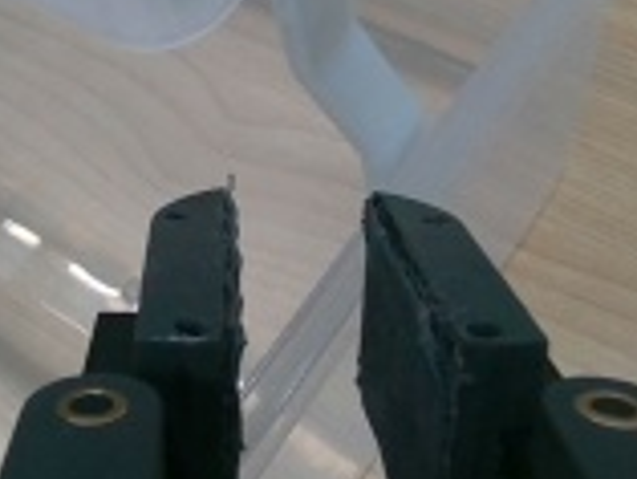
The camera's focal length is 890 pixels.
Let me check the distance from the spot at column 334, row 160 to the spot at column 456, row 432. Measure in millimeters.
Close to 169 mm.
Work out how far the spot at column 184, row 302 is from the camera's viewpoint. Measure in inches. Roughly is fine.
3 in or so.
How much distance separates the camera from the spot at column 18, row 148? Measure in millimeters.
Estimated at 255 mm.
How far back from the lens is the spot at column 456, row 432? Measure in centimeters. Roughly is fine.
I'd estimate 8 cm.
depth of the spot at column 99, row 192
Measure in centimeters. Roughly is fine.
Estimated at 24 cm.
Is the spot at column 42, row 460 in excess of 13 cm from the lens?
No
